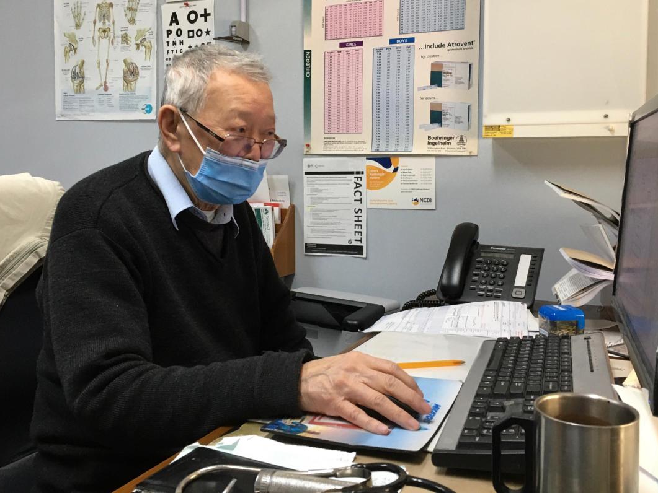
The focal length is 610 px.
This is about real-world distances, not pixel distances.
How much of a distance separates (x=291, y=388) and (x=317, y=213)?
1.22 m

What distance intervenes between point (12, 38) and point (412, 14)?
1620mm

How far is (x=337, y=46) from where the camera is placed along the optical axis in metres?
1.90

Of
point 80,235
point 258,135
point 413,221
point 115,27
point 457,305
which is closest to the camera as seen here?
point 80,235

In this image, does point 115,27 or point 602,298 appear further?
point 115,27

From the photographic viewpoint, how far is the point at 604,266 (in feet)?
4.22

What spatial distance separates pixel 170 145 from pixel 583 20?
108 cm

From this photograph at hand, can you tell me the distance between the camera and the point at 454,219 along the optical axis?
71.4 inches

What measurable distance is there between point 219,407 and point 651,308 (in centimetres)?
52

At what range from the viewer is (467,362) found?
103cm

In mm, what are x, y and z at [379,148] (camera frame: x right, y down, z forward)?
(157, -302, 1872)

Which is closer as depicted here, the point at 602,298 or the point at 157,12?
the point at 602,298

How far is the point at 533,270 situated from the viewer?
4.83 ft

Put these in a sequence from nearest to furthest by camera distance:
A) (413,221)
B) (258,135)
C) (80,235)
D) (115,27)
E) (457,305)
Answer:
(80,235) < (258,135) < (457,305) < (413,221) < (115,27)

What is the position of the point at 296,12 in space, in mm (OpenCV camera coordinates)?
(-105, -750, 1945)

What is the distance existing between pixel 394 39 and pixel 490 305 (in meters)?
0.89

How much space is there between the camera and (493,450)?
513mm

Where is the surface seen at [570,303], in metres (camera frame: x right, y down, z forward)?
(0.54, 0.13, 1.34)

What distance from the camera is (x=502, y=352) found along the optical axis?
985 mm

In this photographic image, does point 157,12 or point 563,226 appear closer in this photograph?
point 563,226

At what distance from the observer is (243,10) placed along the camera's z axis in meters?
2.00

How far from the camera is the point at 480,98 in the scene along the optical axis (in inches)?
69.0

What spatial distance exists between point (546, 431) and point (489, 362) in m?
0.46
